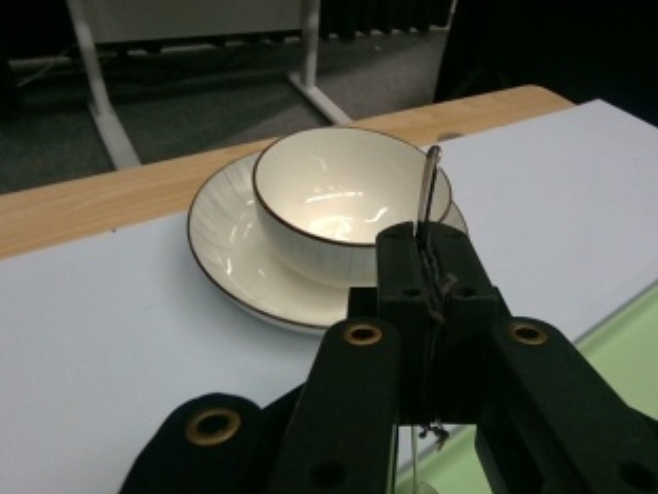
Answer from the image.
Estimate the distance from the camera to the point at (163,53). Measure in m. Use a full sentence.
The distance from the camera to the point at (163,53) is 1.979 m.
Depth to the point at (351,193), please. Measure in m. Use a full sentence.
From the viewpoint of this photo, the point at (351,193) is 0.308 m away.
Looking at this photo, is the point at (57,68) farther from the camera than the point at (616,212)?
yep
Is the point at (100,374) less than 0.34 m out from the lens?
yep
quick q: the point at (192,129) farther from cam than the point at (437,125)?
yep
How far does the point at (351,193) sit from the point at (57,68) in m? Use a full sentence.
The distance separating the point at (57,68) and the point at (351,193) is roughly 1.944 m.
